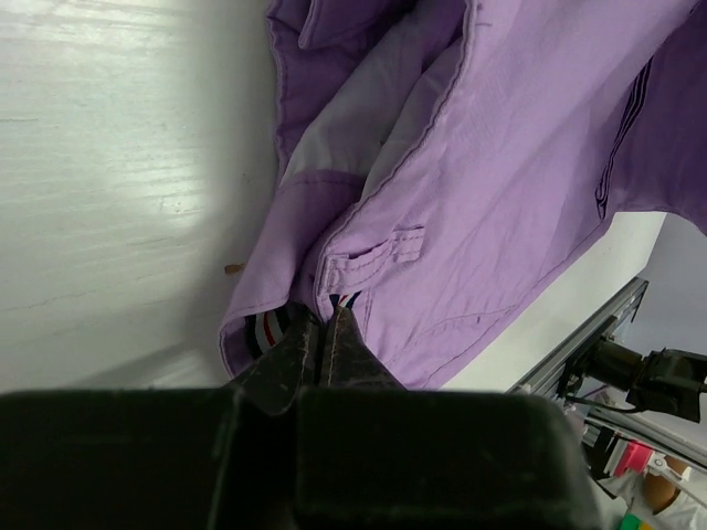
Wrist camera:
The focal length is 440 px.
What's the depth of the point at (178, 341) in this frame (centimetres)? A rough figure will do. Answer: 14 centimetres.
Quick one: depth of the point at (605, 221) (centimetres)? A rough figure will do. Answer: Somewhere near 36 centimetres.
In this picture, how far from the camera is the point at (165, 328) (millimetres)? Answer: The point at (165, 328) sits about 134 millimetres away.
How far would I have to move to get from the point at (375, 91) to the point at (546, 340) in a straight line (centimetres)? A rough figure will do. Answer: 42 centimetres or so.
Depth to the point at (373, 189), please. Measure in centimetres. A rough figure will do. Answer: 12 centimetres.
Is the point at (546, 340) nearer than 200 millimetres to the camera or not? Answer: No
